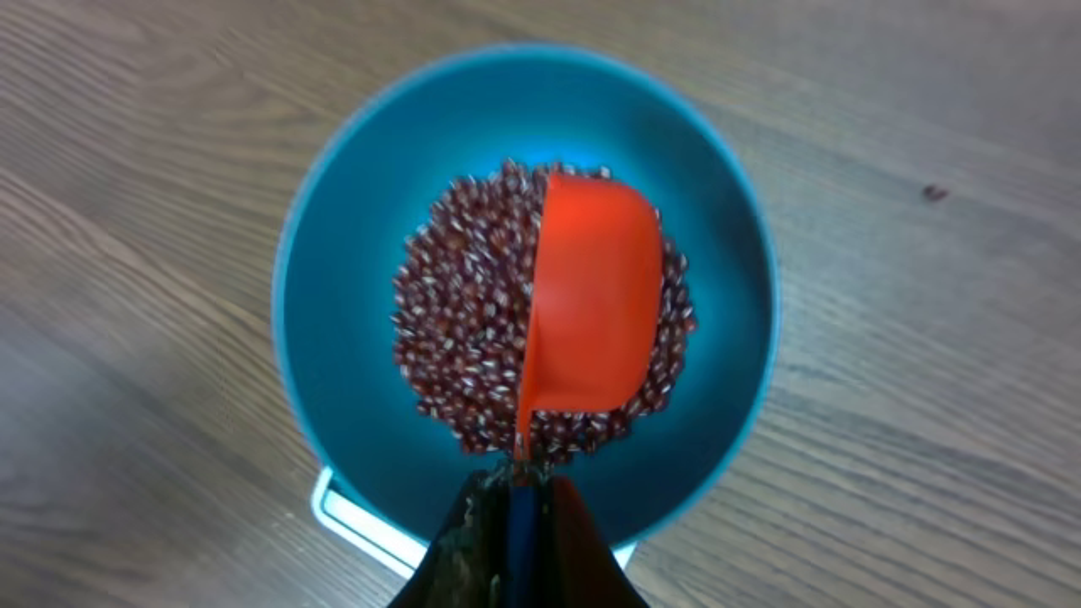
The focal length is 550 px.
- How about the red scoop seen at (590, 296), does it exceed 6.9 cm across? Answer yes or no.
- no
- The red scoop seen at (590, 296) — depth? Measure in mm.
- 121 mm, roughly.
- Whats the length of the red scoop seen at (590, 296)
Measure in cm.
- Around 5.5 cm, longest side.
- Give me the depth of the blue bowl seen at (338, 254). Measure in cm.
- About 21.5 cm.
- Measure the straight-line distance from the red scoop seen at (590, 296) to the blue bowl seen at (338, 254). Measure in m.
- Around 0.131 m.
